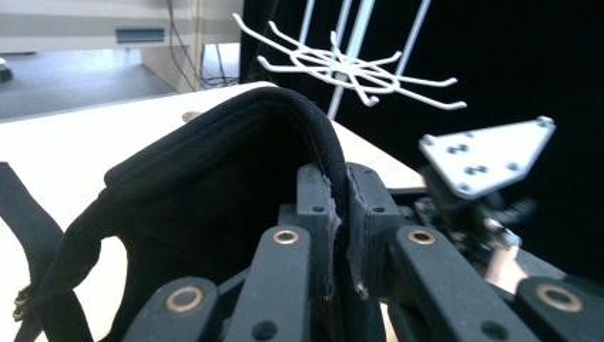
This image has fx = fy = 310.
From the viewpoint of this photo, the spot at (204,185) is 149 mm away.
From the viewpoint of this photo, the black cap at pixel (212,185) is 151 mm away.
From the viewpoint of this photo, the spot at (155,76) is 1876 mm away.
From the viewpoint of this photo, the spot at (321,241) is 80 mm away.
From the viewpoint of this photo, the spot at (560,150) is 849 mm away.
From the viewpoint of this photo, the spot at (81,57) is 1822 mm away.
